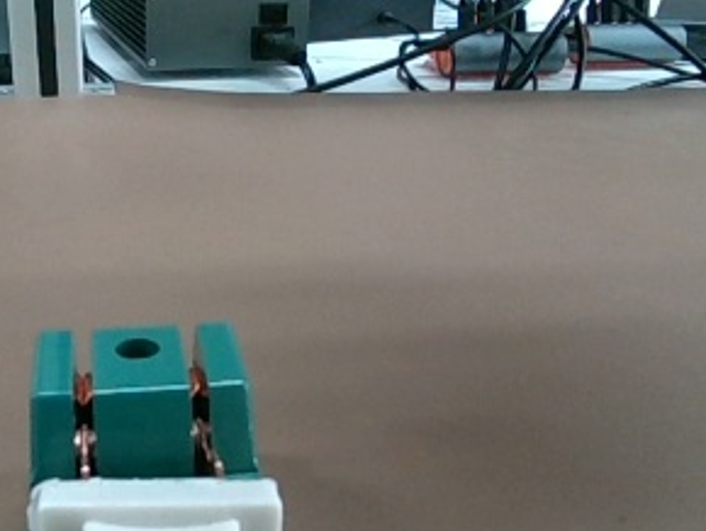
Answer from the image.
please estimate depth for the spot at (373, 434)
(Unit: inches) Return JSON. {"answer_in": 9.6}
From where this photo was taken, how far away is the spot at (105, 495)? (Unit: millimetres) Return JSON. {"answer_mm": 135}
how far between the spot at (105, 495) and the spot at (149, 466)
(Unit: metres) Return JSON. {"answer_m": 0.028}
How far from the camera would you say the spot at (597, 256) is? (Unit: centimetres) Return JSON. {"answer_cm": 36.9}
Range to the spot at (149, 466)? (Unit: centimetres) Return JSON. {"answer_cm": 16.3}
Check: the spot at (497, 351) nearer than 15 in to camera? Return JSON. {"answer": true}
